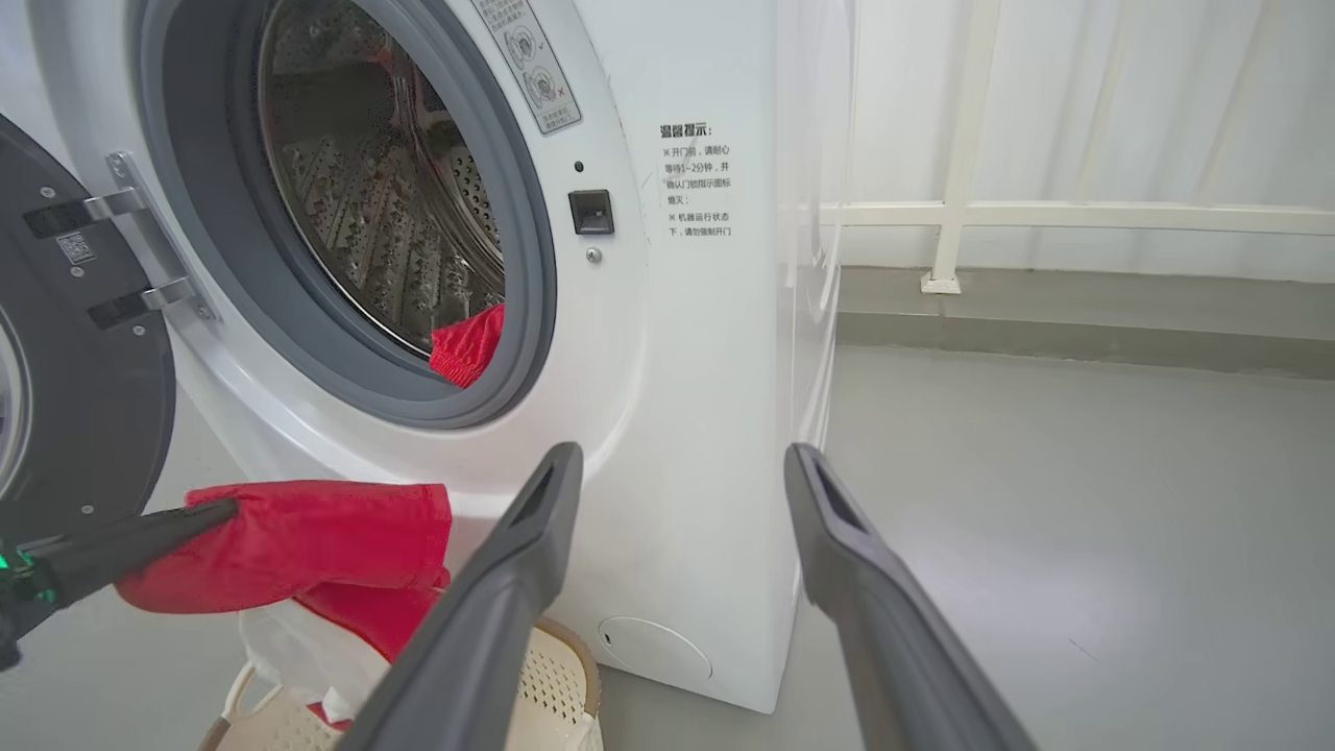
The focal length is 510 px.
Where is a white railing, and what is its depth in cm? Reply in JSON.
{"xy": [952, 212], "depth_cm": 89.5}
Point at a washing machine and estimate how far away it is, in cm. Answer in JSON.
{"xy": [313, 173], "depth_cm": 47.7}
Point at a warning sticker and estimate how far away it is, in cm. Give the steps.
Location: (693, 163)
Edge pixels: (695, 121), (697, 238)
Span in pixels = √((697 - 695)² + (238 - 121)²) = 117 px
True span ≈ 4.6 cm
Distance = focal length × true span / span in pixels = 510 × 4.6 / 117 = 20.1 cm
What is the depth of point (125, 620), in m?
0.65
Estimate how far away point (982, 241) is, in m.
1.02
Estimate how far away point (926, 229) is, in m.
0.99
